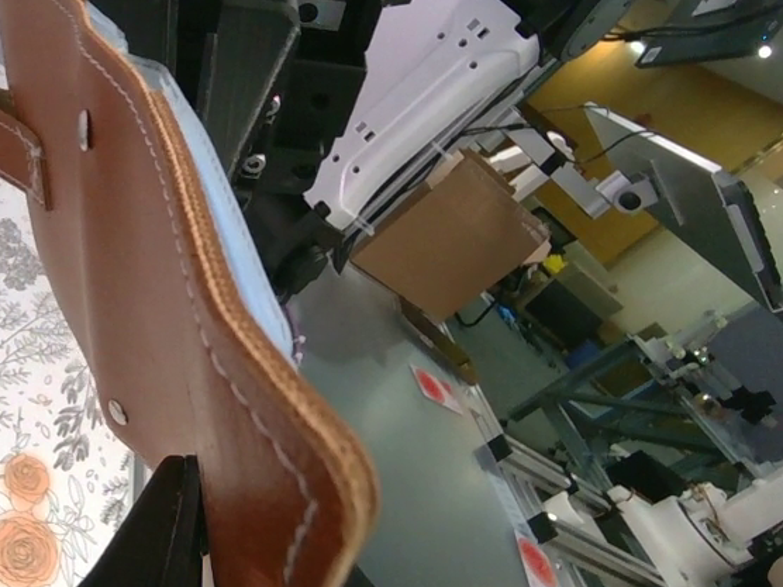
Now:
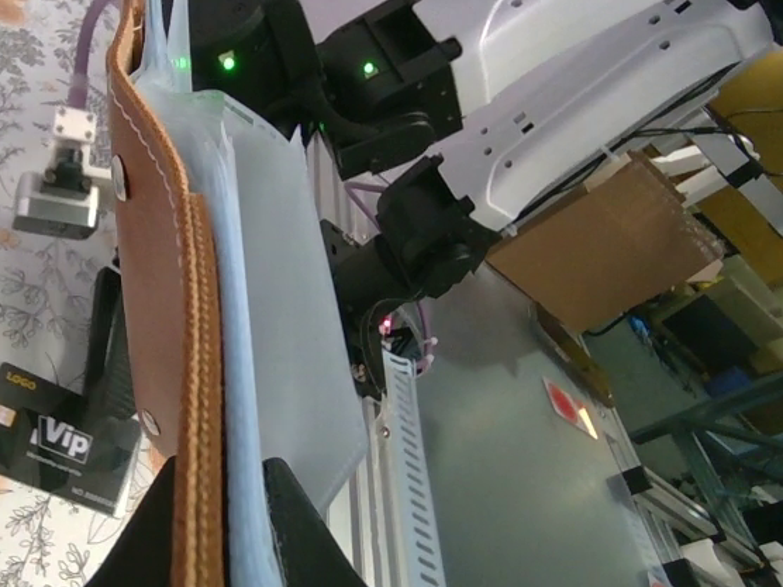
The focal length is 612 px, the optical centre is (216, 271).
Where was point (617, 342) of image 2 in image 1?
[489, 330]
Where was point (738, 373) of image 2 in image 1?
[590, 346]
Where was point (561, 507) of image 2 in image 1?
[433, 481]
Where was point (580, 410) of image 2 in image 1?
[447, 390]
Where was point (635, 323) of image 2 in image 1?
[503, 311]
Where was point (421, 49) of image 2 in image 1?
moved
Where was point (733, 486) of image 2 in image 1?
[596, 447]
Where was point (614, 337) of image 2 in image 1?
[486, 325]
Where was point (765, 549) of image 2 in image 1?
[611, 493]
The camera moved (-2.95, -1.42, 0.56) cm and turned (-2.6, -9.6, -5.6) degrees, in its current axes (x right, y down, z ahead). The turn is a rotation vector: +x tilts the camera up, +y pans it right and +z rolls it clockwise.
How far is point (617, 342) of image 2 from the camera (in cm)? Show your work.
Same point in image 1: (489, 330)
Lens distortion: small
With the camera's turn undone = (489, 330) rotated by (2.6, 9.6, 5.6) degrees = (615, 340)
Shift in x = 615 - 617 = -2 px, too small to triangulate
Depth by eye ~ 399.5 cm
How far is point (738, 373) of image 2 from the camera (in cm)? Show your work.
Same point in image 1: (590, 346)
Lens distortion: too large to triangulate
Depth by eye ~ 440.8 cm
